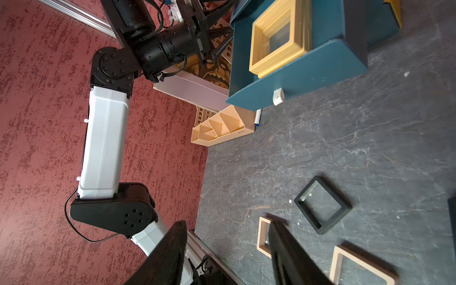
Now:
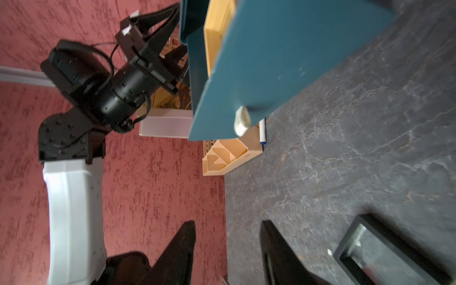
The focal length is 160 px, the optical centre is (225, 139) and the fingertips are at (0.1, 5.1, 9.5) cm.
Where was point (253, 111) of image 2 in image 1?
[285, 93]
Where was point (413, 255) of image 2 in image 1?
[338, 197]
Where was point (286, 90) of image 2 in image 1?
[311, 86]
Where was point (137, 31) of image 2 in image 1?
[199, 3]
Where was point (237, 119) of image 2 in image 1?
[276, 95]
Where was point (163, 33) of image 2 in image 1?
[218, 13]
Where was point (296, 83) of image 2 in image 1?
[317, 84]
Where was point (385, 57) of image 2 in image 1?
[355, 87]
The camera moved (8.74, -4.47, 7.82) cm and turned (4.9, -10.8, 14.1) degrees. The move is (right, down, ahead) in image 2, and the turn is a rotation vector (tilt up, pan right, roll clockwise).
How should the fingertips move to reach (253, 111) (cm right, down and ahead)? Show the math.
In image 1: (285, 93)
Lens distortion: small
With the camera's turn undone = (285, 93) rotated by (-4.9, 10.8, -14.1) degrees = (307, 86)
Disparity in x = 307 - 253 = 54 px
Pixels from centre = 307 - 225 = 82 px
Depth = (focal length * move right - pixels from centre * move ahead) / disparity = (160 * 8.74 - 82 * 7.82) / 54 = (1398.4 - 641.24) / 54 = 757.16 / 54 = 14.0 cm
Right of the camera ≈ 2.5 cm
Down from the camera ≈ -2.3 cm
From the fingertips = (right, down, depth) - fingertips = (2.5, -2.3, 14.0) - (0.1, 5.1, 9.5) = (2.4, -7.4, 4.5) cm
Between the fingers? no
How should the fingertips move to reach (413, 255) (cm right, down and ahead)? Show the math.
In image 1: (338, 197)
Lens distortion: small
With the camera's turn undone = (338, 197) rotated by (-4.9, 10.8, -14.1) degrees = (412, 185)
Disparity in y = 185 - 255 = -70 px
Pixels from centre = 185 - 139 = 46 px
Depth = (focal length * move down - pixels from centre * move ahead) / disparity = (160 * (-4.47) - 46 * 7.82) / (-70) = (-715.2 - 359.72) / (-70) = -1074.92 / (-70) = 15.4 cm
Right of the camera ≈ 18.3 cm
Down from the camera ≈ 10.5 cm
From the fingertips = (right, down, depth) - fingertips = (18.3, 10.5, 15.4) - (0.1, 5.1, 9.5) = (18.2, 5.4, 5.9) cm
Between the fingers? no
